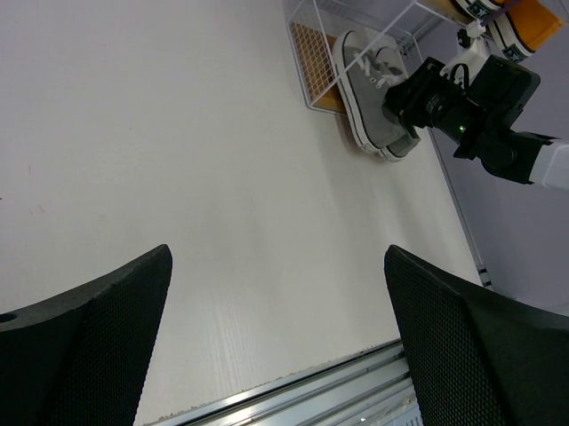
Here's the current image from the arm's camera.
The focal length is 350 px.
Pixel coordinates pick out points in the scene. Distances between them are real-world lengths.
Calculate the distance from pixel (204, 126) to pixel (545, 51).
Answer:
72.5 centimeters
Give the depth of pixel (309, 313) relative to the camera.
Answer:
47.7 centimeters
Can you see whether pixel (382, 339) or pixel (483, 364) is farther from the camera?
Answer:
pixel (382, 339)
Find the depth of pixel (156, 138).
Answer:
44.0 centimeters
Need depth of pixel (274, 48) from the camera.
Answer:
62.7 centimeters
